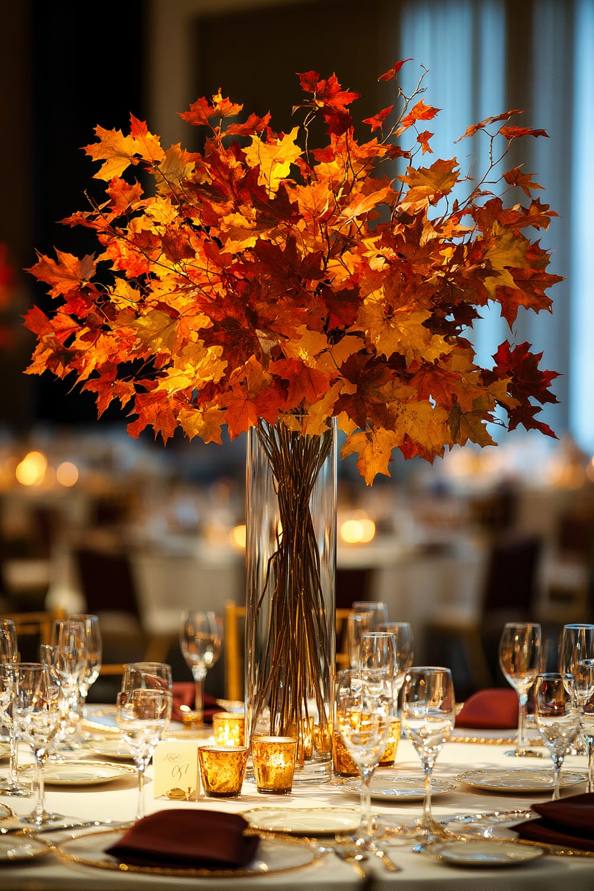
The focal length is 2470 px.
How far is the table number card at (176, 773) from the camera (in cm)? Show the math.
Opposite edges: (176, 740), (176, 800)
Real size ≈ 8.7 cm
Apparent size = 800 - 740 = 60 px
Depth = focal length × real size / apparent size = 2470 × 8.7 / 60 = 358.1 cm
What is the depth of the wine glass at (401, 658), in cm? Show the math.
Opposite edges: (382, 626), (396, 703)
Real size ≈ 12.6 cm
Apparent size = √((396 - 382)² + (703 - 626)²) = 78 px
Depth = focal length × real size / apparent size = 2470 × 12.6 / 78 = 399.0 cm
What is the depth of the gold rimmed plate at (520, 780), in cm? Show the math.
Opposite edges: (457, 779), (586, 779)
Real size ≈ 19.4 cm
Apparent size = 586 - 457 = 129 px
Depth = focal length × real size / apparent size = 2470 × 19.4 / 129 = 371.5 cm
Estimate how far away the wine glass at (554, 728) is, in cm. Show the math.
Opposite edges: (538, 675), (559, 797)
Real size ≈ 17.7 cm
Apparent size = √((559 - 538)² + (797 - 675)²) = 124 px
Depth = focal length × real size / apparent size = 2470 × 17.7 / 124 = 352.6 cm
